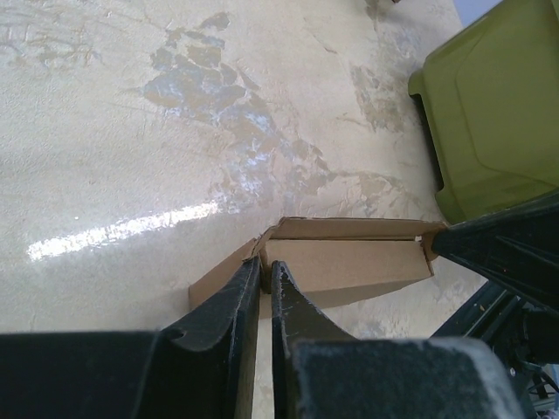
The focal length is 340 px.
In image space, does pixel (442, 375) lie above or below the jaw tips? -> Below
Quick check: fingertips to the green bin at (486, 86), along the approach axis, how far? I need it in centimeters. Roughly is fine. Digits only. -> 24
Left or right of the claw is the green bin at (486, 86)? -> right
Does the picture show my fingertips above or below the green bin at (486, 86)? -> Below
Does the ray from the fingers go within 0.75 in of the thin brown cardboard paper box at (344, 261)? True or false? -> False
